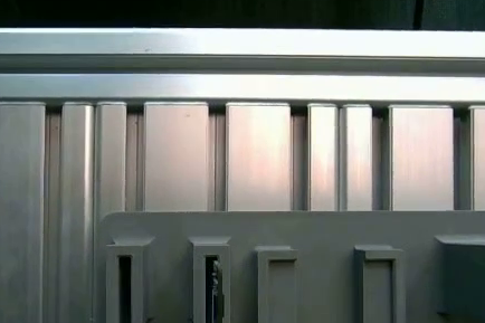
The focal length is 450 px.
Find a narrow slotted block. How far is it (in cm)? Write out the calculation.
Pixel: (379, 263)
Endpoints: (357, 314), (405, 314)
Span in the image = 405 - 357 = 48 px
Real span ≈ 2.0 cm
Distance from the camera = focal length × real span / span in the image = 450 × 2.0 / 48 = 18.8 cm
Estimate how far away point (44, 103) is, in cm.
21.5
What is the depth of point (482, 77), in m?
0.215
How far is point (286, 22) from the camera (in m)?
1.031
